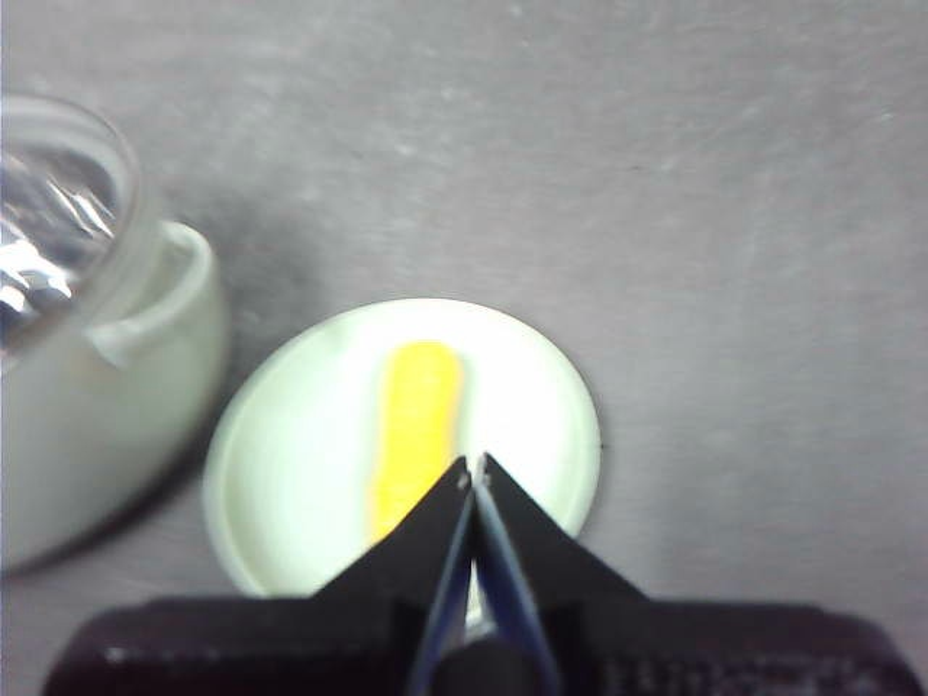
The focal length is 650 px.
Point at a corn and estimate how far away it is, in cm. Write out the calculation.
Location: (413, 427)
Endpoints: (379, 440), (454, 449)
Size in pixels = √((454 - 379)² + (449 - 440)²) = 76 px
Actual size ≈ 3.9 cm
Depth = focal length × actual size / size in pixels = 650 × 3.9 / 76 = 33.4 cm
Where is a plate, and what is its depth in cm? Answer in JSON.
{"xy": [292, 464], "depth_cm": 36.7}
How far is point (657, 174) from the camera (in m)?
0.50
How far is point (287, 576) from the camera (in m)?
0.32
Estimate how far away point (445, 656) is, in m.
0.09
